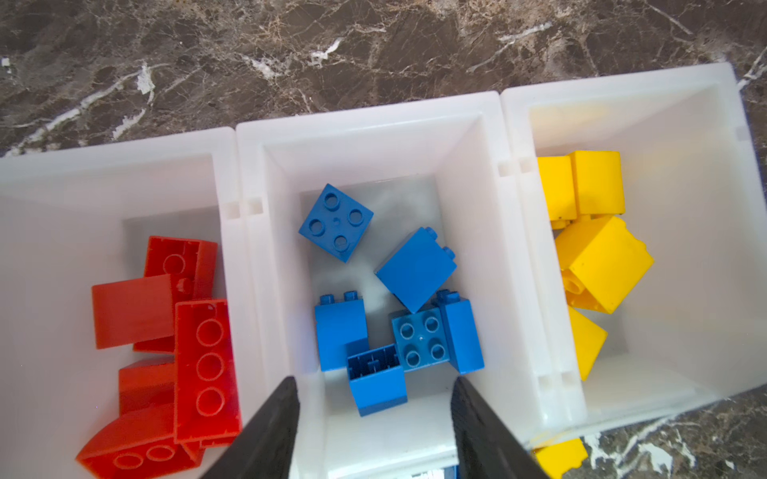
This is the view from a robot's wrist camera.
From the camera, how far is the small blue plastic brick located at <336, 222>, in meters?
0.15 m.
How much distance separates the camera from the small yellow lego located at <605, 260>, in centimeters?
14 cm.
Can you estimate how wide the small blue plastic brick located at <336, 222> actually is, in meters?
0.03 m.
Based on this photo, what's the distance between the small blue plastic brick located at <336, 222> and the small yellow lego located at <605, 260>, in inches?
6 in.
